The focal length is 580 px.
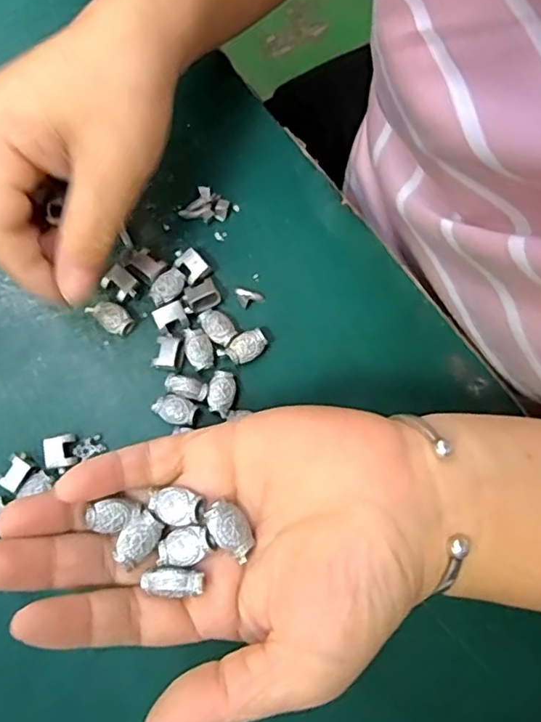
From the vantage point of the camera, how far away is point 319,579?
17.5 cm

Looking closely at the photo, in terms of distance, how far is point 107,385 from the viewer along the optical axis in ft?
0.889

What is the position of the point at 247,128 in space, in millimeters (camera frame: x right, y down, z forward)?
(-12, -120, 298)

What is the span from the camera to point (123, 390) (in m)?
0.270

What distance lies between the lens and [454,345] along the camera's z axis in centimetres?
27.8

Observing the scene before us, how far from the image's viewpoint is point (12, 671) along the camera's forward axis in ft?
0.809

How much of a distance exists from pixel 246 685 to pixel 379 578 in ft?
0.168

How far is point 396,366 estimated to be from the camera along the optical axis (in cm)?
27.8

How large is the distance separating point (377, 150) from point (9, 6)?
21.6 centimetres

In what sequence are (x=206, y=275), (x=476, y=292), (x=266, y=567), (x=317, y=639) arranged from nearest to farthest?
(x=317, y=639), (x=266, y=567), (x=476, y=292), (x=206, y=275)

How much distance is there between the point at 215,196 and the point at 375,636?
0.206m

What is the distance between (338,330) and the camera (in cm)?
28.1

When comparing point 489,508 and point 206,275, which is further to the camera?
point 206,275

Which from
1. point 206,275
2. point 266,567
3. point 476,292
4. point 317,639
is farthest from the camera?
point 206,275

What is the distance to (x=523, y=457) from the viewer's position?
0.197 metres

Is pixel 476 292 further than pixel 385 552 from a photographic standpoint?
Yes

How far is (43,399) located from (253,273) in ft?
0.382

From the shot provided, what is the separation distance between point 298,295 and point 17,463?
0.150 metres

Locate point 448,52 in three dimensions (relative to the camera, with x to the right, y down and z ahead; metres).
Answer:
(0.064, -0.111, 0.209)

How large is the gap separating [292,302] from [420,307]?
0.203 ft

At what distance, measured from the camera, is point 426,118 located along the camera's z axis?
22.4cm

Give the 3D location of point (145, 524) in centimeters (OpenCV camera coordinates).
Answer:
(-4.3, 5.6, 19.9)

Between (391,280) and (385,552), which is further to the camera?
(391,280)
